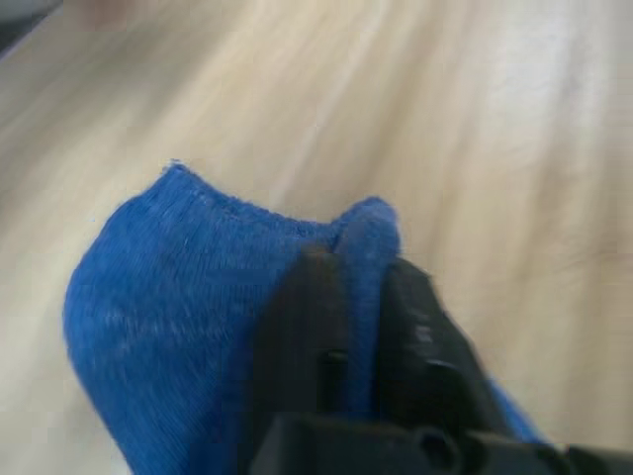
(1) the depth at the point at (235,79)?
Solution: roughly 6.2 inches
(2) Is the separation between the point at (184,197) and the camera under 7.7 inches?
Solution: yes
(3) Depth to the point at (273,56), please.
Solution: roughly 6.4 inches
